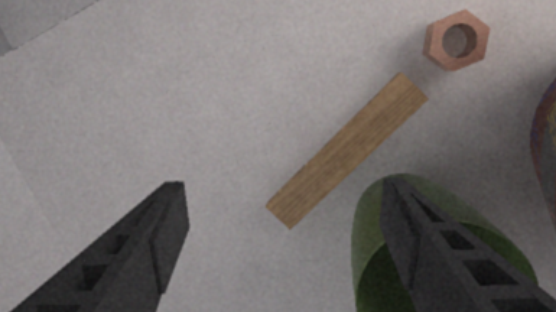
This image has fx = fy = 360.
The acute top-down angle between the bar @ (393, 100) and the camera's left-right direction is 47°.
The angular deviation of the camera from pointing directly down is 16°.
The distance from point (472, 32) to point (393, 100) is 7.3 centimeters.
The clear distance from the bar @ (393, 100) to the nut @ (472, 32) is 2.2 centimeters.
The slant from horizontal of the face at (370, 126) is 0°.
